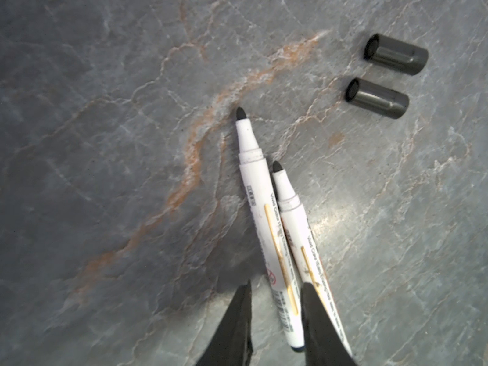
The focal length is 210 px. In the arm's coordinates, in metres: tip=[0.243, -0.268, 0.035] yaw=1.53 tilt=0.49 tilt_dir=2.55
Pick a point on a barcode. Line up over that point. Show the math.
Barcode: at (277, 296)
Going straight down, the gripper lands at: (258, 273)
Gap right in the picture ≈ 0.007 m
Gap up in the picture ≈ -0.009 m
Picture right, in the arm's axes = (cos(yaw), sin(yaw)) = (cos(1.53), sin(1.53)) = (0.041, 0.999)
Picture up, in the arm's axes = (-sin(yaw), cos(yaw)) = (-0.999, 0.041)
Move = gap right · picture right + gap up · picture up = 0.007 · (0.041, 0.999) + (-0.009) · (-0.999, 0.041) = (0.009, 0.007) m
Target = tip + move = (0.243, -0.268) + (0.009, 0.007) = (0.252, -0.261) m
Length of the move = √(0.009² + 0.007²) = 0.011 m
Lined up to begin with (within 0.02 m)? 0.011 < 0.02, so yes
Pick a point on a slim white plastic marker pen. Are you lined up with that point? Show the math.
Slim white plastic marker pen: at (253, 162)
Going straight down, the gripper lands at: (258, 273)
Gap right in the picture ≈ -0.006 m
Gap up in the picture ≈ 0.058 m
Picture right, in the arm's axes = (cos(yaw), sin(yaw)) = (cos(1.53), sin(1.53)) = (0.041, 0.999)
Picture up, in the arm's axes = (-sin(yaw), cos(yaw)) = (-0.999, 0.041)
Move = gap right · picture right + gap up · picture up = -0.006 · (0.041, 0.999) + 0.058 · (-0.999, 0.041) = (-0.058, -0.004) m
Target = tip + move = (0.243, -0.268) + (-0.058, -0.004) = (0.185, -0.272) m
Length of the move = √((-0.058)² + (-0.004)²) = 0.058 m
Lined up (within 0.02 m)? 0.058 ≥ 0.02, so no
